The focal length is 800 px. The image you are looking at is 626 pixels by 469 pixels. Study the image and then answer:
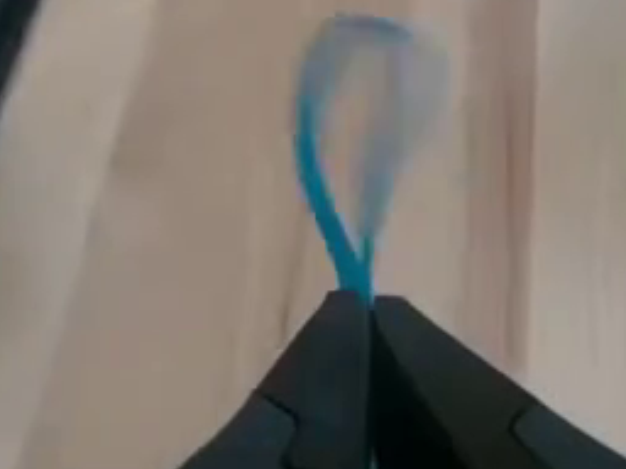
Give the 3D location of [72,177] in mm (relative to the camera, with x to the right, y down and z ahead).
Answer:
(-80, -19, 261)

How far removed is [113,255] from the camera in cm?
25.0

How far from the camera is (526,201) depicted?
25.6cm

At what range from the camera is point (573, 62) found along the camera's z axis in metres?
0.28

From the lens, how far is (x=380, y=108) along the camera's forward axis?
0.885ft

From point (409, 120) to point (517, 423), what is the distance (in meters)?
0.21

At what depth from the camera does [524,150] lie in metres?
0.26

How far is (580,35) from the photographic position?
11.09 inches

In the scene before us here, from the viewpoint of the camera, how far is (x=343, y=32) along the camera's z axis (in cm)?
28.3

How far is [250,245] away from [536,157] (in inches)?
3.88

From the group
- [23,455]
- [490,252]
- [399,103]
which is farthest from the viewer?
[399,103]

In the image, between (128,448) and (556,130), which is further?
(556,130)

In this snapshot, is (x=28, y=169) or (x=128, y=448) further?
(x=28, y=169)

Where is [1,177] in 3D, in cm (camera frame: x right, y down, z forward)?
(-10.4, -1.9, 26.1)

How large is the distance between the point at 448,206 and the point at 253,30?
0.316 ft

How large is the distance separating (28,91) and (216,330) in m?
0.11

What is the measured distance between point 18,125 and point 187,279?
8.4cm

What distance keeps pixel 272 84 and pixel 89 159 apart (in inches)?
2.67

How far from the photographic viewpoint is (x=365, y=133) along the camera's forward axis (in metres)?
0.27

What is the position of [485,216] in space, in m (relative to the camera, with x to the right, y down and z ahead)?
(0.055, -0.006, 0.254)

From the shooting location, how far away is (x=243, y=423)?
69 millimetres

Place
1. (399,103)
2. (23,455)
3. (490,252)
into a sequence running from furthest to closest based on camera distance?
(399,103) → (490,252) → (23,455)
